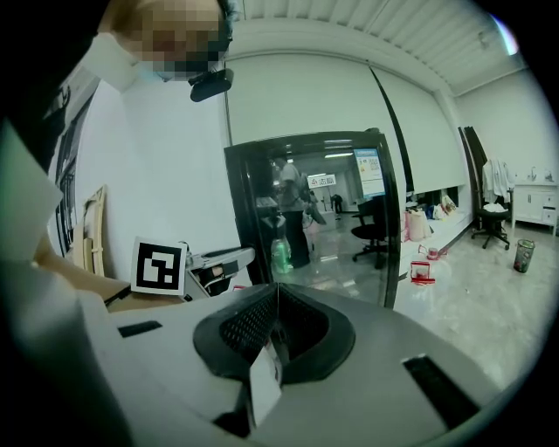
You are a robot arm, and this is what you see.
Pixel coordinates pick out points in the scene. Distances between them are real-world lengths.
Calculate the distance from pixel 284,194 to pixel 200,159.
84 centimetres
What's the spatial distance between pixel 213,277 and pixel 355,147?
38 centimetres
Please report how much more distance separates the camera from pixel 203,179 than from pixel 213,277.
61 centimetres
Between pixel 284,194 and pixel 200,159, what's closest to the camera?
pixel 284,194
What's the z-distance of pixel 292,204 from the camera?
26 centimetres
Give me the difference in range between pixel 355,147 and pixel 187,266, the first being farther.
10 centimetres
